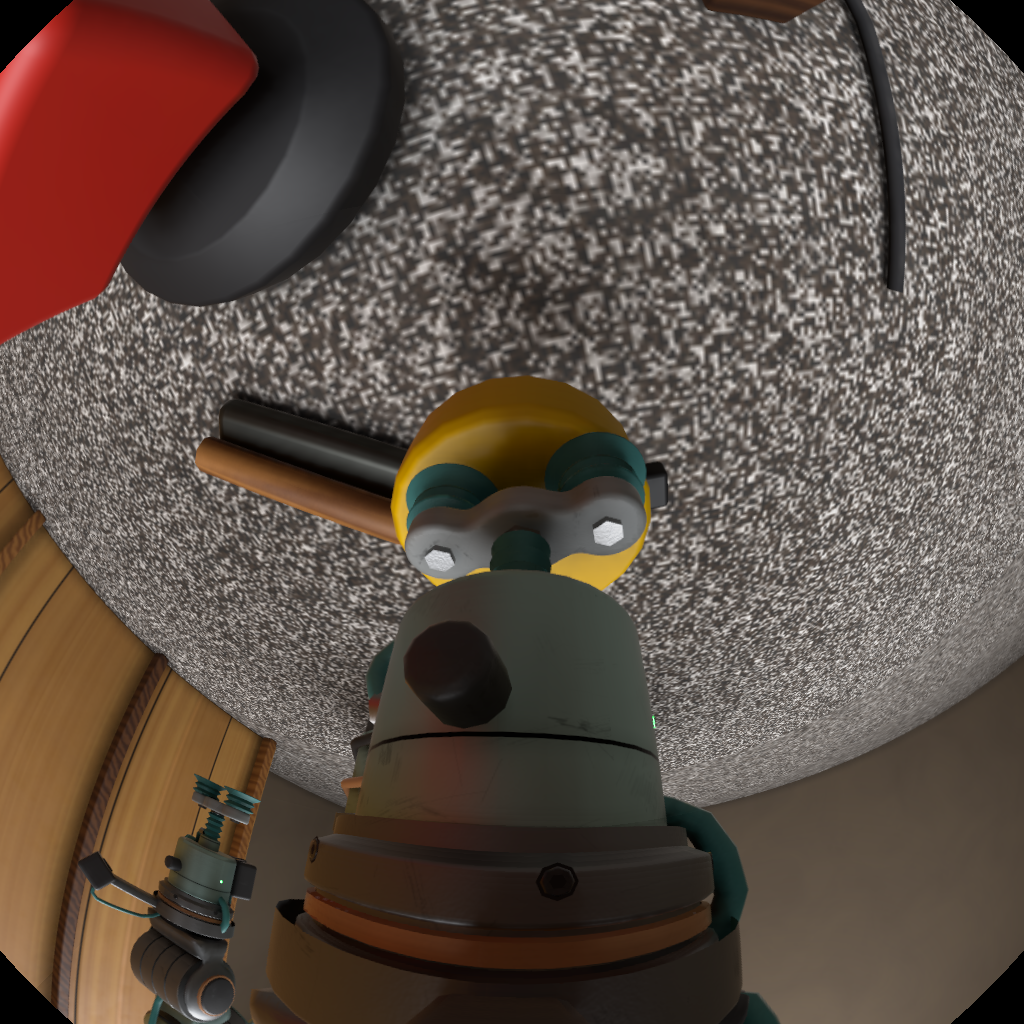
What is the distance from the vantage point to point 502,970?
0.066ft

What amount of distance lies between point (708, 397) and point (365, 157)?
29.3 cm

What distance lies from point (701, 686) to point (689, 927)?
26.40 inches

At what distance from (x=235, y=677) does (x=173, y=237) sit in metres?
0.82

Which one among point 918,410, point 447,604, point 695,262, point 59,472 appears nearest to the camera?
point 447,604

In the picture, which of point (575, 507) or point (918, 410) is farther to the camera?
point (918, 410)

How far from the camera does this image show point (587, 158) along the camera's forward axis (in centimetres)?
18.8

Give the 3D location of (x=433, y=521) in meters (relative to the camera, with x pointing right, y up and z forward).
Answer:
(-0.022, -0.003, 0.111)

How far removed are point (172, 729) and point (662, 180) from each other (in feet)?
4.22

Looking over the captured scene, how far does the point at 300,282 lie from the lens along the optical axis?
241mm

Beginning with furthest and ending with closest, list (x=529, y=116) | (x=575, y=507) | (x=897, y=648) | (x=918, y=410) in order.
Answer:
(x=897, y=648) > (x=918, y=410) > (x=529, y=116) > (x=575, y=507)

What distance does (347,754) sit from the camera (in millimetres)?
902

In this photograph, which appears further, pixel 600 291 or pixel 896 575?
pixel 896 575

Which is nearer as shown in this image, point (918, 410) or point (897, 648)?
point (918, 410)

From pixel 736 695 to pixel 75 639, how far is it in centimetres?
134.0

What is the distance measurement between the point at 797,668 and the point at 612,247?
71.9cm

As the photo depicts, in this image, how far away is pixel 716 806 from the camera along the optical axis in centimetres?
140.6

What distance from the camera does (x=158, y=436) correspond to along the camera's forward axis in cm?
32.0

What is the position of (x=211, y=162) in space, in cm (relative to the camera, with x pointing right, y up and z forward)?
(-17.6, 20.5, 12.6)

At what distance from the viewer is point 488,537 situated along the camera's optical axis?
0.11 meters

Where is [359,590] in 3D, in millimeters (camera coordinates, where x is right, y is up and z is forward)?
(-179, -92, 448)

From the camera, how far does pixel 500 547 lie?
0.347ft

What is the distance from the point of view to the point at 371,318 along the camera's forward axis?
0.857 feet
